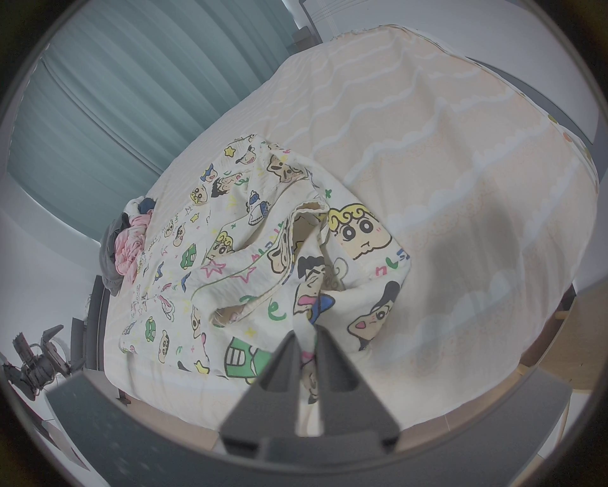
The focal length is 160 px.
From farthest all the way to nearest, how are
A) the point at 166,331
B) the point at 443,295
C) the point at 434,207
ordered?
the point at 166,331 → the point at 434,207 → the point at 443,295

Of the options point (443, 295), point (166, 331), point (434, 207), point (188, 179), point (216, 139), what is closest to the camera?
point (443, 295)

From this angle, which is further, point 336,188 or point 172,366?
point 172,366

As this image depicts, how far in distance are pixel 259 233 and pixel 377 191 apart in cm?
13.2

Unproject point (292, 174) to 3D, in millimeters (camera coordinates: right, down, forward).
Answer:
(-14, -86, 195)

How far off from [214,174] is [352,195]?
0.901 ft

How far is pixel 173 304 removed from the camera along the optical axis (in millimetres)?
195

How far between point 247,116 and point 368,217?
63.1 centimetres

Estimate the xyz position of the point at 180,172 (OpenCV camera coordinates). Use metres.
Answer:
(-0.581, -0.334, 0.622)

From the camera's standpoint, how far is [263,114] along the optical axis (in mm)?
390

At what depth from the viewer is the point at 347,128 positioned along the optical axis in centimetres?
18.4

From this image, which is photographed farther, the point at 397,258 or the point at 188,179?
the point at 188,179

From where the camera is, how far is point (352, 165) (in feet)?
0.533

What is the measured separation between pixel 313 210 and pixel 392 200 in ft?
0.228

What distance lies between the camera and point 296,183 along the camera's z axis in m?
0.197

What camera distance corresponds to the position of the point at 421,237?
0.105 metres

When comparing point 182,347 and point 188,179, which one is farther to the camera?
point 188,179

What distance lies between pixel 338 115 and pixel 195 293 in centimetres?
28.4

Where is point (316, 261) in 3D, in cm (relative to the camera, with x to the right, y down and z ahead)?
(0.9, 1.2, 11.2)

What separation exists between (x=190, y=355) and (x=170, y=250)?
0.768 feet

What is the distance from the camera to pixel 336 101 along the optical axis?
21.2cm

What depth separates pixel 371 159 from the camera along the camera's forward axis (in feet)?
0.487

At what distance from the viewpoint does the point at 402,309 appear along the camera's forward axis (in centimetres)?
9.5
